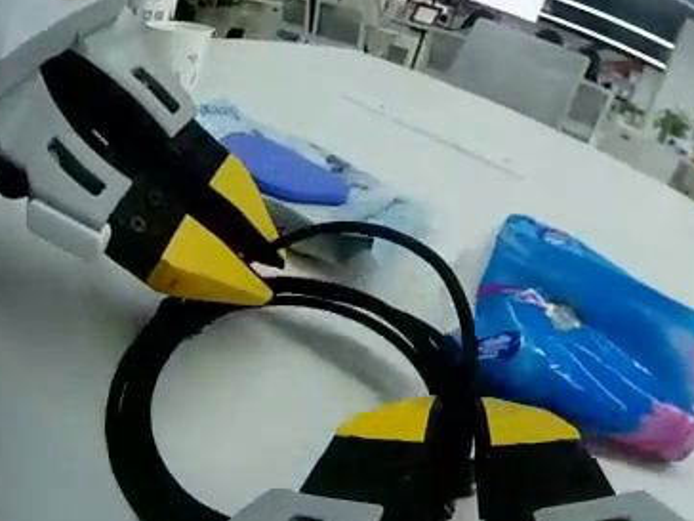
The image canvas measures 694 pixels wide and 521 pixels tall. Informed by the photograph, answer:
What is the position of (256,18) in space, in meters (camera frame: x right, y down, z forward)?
(-1.263, -2.817, 4.200)

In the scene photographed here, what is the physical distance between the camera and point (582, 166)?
1.965ft

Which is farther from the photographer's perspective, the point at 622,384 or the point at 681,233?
the point at 681,233

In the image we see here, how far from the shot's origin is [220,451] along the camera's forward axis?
12.2 centimetres

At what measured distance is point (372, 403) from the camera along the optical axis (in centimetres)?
15.2

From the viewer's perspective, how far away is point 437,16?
10.053ft

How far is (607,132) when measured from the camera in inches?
95.51

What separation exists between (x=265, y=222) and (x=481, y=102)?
86.5 cm

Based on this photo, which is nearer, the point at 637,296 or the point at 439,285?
the point at 637,296

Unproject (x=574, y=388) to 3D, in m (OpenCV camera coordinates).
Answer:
(0.090, 0.055, 0.142)

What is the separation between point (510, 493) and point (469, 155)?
1.474ft

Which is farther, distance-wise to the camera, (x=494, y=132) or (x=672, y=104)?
(x=672, y=104)

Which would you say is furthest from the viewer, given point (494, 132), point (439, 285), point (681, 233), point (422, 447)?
point (494, 132)

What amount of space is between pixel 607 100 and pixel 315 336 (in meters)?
2.677

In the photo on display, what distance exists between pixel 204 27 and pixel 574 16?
18.583 ft

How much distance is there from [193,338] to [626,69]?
5.996 meters

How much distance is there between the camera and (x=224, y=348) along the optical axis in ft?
0.524

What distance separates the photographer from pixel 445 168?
39.6 centimetres

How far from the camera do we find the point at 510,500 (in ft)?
0.202

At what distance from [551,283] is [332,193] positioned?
146mm

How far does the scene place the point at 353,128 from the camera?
43.5 centimetres

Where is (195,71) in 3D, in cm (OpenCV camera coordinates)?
(-14.8, -16.3, 32.5)

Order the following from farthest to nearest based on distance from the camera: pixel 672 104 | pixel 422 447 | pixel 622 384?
pixel 672 104, pixel 622 384, pixel 422 447
